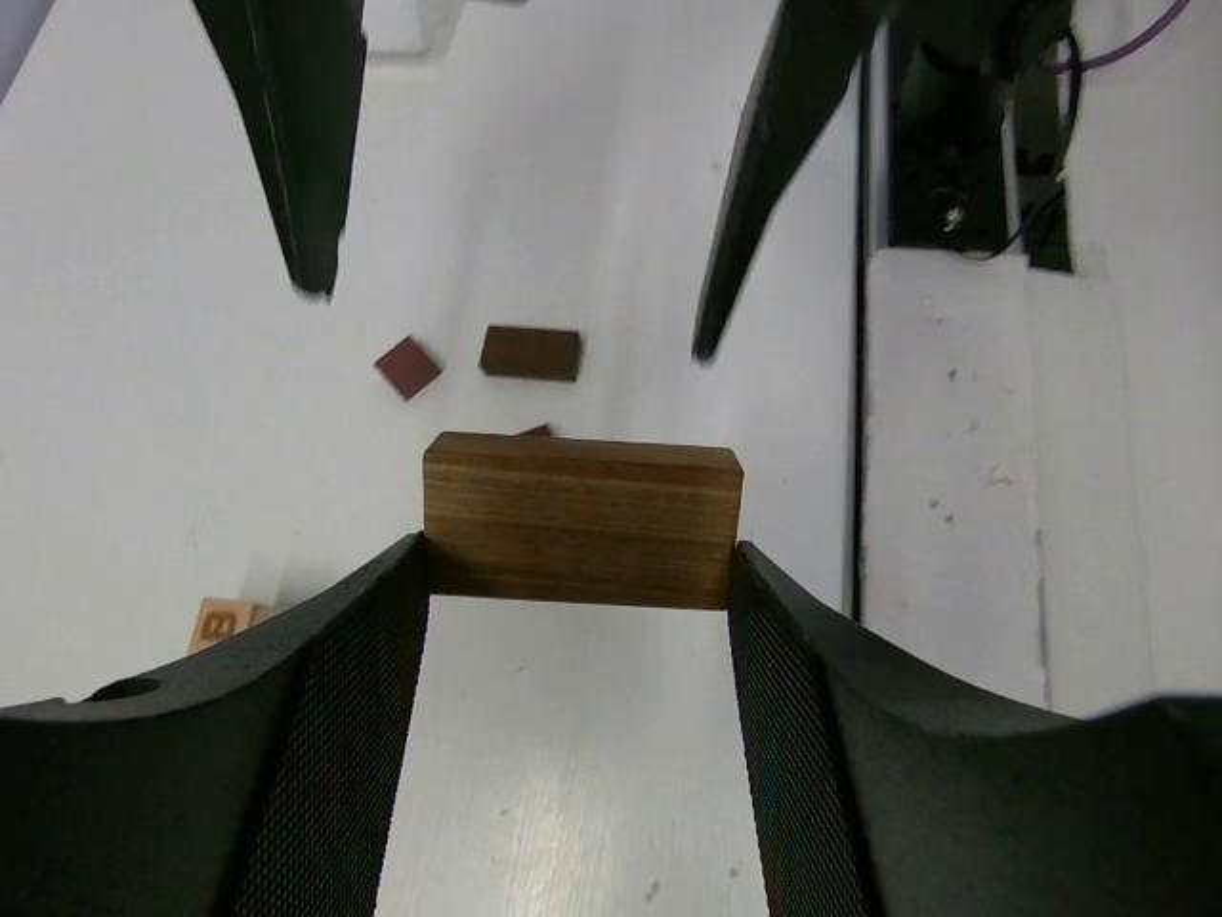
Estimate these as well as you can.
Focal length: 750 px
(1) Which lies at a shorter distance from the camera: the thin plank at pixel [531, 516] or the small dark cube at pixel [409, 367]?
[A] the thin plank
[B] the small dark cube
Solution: [A] the thin plank
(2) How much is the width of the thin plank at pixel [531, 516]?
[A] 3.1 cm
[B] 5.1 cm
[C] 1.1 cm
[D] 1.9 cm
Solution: [A] 3.1 cm
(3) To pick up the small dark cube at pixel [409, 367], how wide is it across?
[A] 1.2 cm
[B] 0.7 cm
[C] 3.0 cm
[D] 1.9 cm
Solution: [C] 3.0 cm
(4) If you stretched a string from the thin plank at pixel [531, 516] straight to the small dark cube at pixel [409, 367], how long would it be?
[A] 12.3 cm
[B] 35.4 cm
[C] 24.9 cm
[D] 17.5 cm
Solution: [B] 35.4 cm
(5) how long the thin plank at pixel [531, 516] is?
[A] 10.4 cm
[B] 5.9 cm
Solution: [B] 5.9 cm
